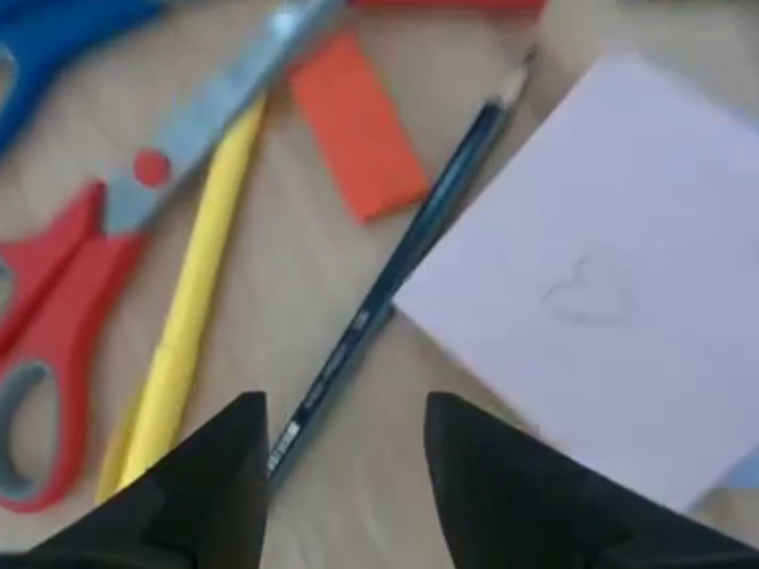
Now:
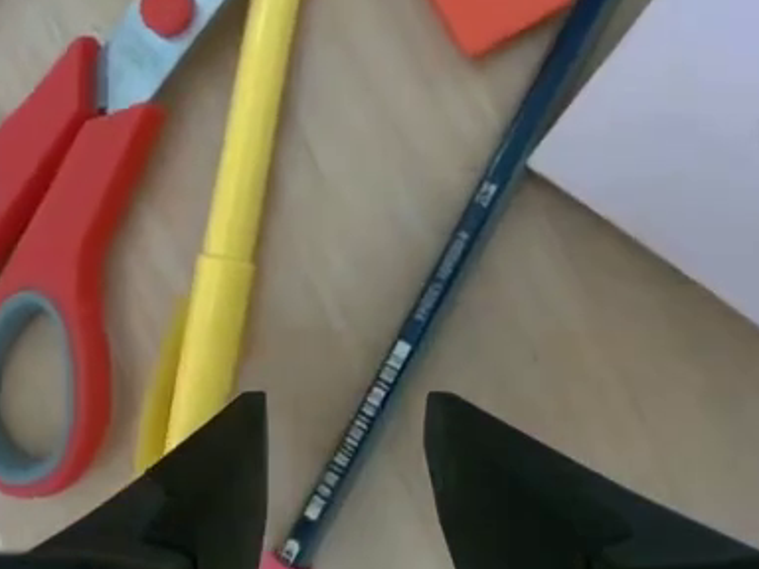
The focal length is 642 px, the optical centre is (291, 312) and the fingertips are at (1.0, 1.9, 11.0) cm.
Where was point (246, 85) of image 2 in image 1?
[203, 225]
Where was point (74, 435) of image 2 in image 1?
[57, 467]
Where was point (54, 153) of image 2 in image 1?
[63, 261]
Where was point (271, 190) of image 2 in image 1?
[215, 301]
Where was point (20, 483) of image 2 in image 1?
[14, 499]
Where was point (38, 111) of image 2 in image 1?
[56, 229]
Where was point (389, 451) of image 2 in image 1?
[286, 509]
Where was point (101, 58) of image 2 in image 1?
[105, 196]
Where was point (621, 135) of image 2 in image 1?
[453, 290]
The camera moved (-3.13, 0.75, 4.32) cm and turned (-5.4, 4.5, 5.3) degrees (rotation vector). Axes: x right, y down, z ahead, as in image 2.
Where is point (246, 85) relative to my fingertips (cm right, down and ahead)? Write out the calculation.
In image 1: (203, 225)
Lens distortion: small
Corrected for the turn = (203, 225) rotated by (5.4, -4.5, -5.3) degrees = (138, 172)
Disparity in x = 138 - 246 = -108 px
Pixels from centre = 138 - 291 = -153 px
Depth = (focal length · move right - pixels from centre · move ahead) / disparity = (642 · (-3.13) - (-153) · 4.32) / (-108) = (-2009.46 - (-660.96)) / (-108) = -1348.5 / (-108) = 12.5 cm
Right of the camera = (x - centre x) · depth / focal length = (246 - 291) · 12.5 / 642 = -0.9 cm
Down from the camera = (y - centre y) · depth / focal length = (85 - 312) · 12.5 / 642 = -4.4 cm
Offset = (right, down, depth) - fingertips = (-0.9, -4.4, 12.5) - (1.0, 1.9, 11.0) = (-1.9, -6.3, 1.5) cm
Would closing now pinch that exact spot? no
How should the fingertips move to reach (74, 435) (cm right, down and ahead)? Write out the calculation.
In image 1: (57, 467)
Lens distortion: small
Corrected for the turn = (57, 467) rotated by (5.4, -4.5, -5.3) degrees = (16, 431)
Disparity in x = 16 - 74 = -58 px
Pixels from centre = 16 - 291 = -275 px
Depth = (focal length · move right - pixels from centre · move ahead) / disparity = (642 · (-3.13) - (-275) · 4.32) / (-58) = (-2009.46 - (-1188)) / (-58) = -821.46 / (-58) = 14.2 cm
Right of the camera = (x - centre x) · depth / focal length = (74 - 291) · 14.2 / 642 = -4.8 cm
Down from the camera = (y - centre y) · depth / focal length = (435 - 312) · 14.2 / 642 = 2.7 cm
Offset = (right, down, depth) - fingertips = (-4.8, 2.7, 14.2) - (1.0, 1.9, 11.0) = (-5.8, 0.8, 3.2) cm
Would closing now pinch that exact spot? no
